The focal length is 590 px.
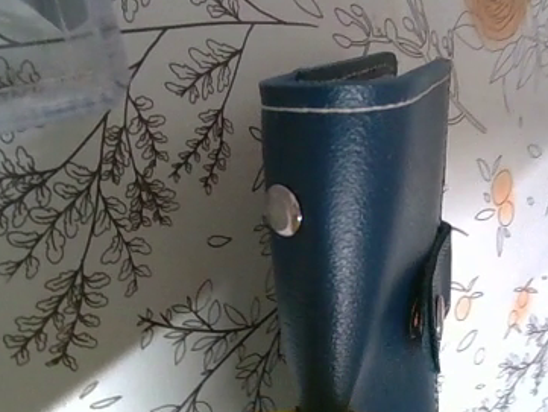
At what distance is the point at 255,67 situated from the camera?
125 millimetres

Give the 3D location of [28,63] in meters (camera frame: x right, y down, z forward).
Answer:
(-0.039, -0.022, 0.097)

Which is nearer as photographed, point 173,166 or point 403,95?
point 403,95

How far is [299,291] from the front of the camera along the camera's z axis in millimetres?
78

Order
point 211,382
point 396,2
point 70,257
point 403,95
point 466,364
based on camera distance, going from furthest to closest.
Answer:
point 466,364
point 396,2
point 211,382
point 70,257
point 403,95

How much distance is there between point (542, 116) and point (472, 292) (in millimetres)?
70

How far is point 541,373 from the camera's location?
227 millimetres

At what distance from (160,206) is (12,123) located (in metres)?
0.03

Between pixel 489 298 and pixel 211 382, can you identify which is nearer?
pixel 211 382

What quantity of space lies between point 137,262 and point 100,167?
19 mm

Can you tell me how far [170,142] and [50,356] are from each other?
0.04 metres

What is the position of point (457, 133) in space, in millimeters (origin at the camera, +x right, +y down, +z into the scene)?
(55, -22, 173)

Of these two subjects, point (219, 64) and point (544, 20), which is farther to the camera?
point (544, 20)

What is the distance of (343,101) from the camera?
0.230 ft

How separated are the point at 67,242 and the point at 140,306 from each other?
0.74 inches

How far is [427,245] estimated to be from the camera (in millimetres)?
98

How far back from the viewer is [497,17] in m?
0.18

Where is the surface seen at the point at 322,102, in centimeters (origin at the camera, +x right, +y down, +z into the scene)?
(0.6, -1.2, 7.0)

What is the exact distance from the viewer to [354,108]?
0.232 ft

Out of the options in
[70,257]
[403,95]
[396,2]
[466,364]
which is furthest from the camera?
[466,364]

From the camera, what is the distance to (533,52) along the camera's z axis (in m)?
0.20

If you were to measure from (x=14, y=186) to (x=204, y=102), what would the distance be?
0.04 metres

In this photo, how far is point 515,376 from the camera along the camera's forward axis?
21.3cm
